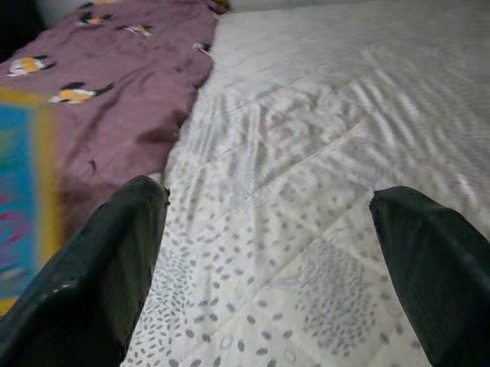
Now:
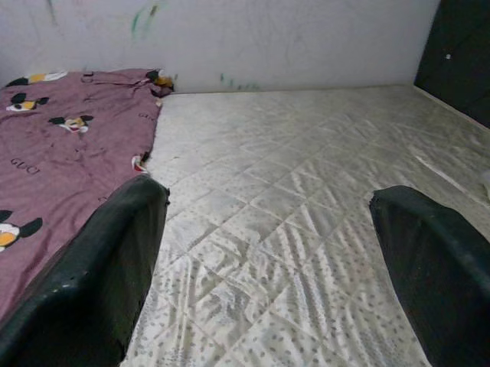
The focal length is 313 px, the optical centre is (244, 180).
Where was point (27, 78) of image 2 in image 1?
[94, 2]
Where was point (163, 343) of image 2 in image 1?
[235, 155]
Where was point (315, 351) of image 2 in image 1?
[401, 159]
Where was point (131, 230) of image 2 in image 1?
on the gripper
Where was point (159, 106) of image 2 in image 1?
[217, 19]
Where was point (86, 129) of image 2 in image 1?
[147, 34]
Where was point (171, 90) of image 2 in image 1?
[228, 9]
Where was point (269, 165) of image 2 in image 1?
[335, 48]
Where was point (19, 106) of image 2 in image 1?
[87, 22]
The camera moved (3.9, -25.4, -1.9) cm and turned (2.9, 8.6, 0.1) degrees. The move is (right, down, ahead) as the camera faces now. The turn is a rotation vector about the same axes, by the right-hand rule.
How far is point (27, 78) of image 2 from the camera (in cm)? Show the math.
In image 1: (94, 2)
Lens distortion: small
With the camera's turn undone = (94, 2) rotated by (-2.9, -8.6, -0.1) degrees = (36, 8)
Disparity in y = 8 - 78 = -70 px
Pixels from centre = 8 - 180 = -172 px
Depth = (focal length · move down - pixels from centre · move ahead) / disparity = (313 · (-25.4) - (-172) · (-1.9)) / (-70) = (-7950.2 - 326.8) / (-70) = -8277 / (-70) = 118.2 cm
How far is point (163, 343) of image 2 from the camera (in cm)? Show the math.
In image 1: (235, 155)
Lens distortion: small
With the camera's turn undone = (235, 155) rotated by (-2.9, -8.6, -0.1) degrees = (187, 171)
Disparity in y = 171 - 343 = -172 px
Pixels from centre = 171 - 180 = -9 px
Depth = (focal length · move down - pixels from centre · move ahead) / disparity = (313 · (-25.4) - (-9) · (-1.9)) / (-172) = (-7950.2 - 17.1) / (-172) = -7967.3 / (-172) = 46.3 cm
